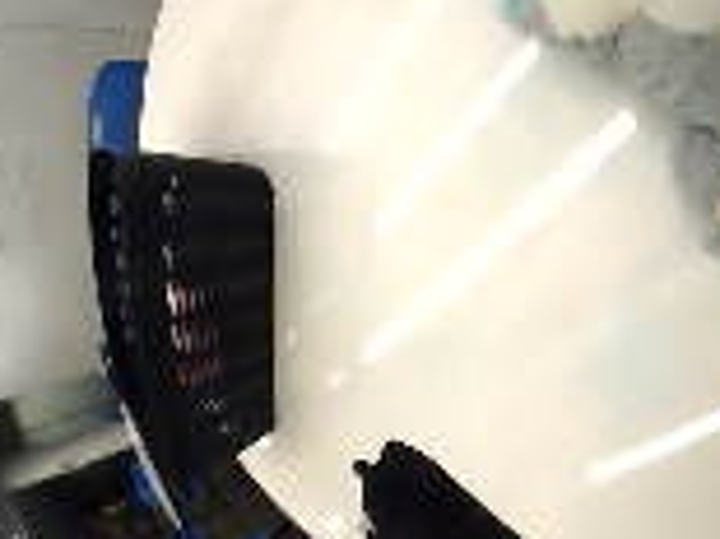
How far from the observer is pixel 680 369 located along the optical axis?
0.120 meters

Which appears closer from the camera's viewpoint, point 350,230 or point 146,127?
point 350,230

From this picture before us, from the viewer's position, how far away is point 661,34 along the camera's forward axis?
6.9cm

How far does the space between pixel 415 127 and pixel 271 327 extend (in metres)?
0.250

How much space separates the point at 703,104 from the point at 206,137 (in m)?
0.480

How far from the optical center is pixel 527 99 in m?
0.156

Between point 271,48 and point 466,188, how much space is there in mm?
251

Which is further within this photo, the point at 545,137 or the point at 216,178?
the point at 216,178

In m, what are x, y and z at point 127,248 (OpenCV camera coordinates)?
(-0.168, -0.015, 0.230)

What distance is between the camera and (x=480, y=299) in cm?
19.4

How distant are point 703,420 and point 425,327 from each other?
172 millimetres

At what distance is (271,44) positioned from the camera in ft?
0.997

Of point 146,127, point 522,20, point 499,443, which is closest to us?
point 522,20

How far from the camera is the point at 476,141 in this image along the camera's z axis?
18.1 cm

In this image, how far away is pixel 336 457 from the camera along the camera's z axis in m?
0.329

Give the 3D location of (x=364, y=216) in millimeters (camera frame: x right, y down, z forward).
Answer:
(3, -38, 249)

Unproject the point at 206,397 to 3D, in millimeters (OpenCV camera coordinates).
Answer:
(-150, 122, 317)

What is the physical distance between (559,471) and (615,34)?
22.5 cm

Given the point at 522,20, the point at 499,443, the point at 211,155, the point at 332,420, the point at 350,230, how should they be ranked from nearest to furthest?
the point at 522,20 → the point at 499,443 → the point at 350,230 → the point at 332,420 → the point at 211,155

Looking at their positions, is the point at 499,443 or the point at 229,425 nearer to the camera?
the point at 499,443

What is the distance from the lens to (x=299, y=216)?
0.999ft

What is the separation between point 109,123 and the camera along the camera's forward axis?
3.103ft

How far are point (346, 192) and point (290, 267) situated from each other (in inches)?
4.02
